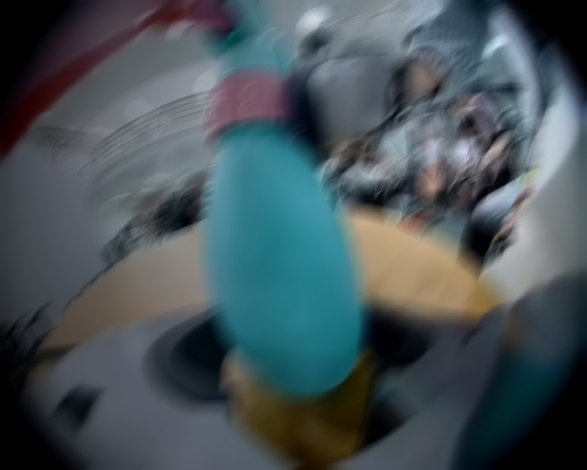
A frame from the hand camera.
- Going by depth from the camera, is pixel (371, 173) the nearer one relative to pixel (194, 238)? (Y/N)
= N
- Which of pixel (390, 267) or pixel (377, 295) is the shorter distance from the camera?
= pixel (377, 295)
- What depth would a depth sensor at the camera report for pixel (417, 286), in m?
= 0.124
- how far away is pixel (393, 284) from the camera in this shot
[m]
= 0.140
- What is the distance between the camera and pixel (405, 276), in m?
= 0.144
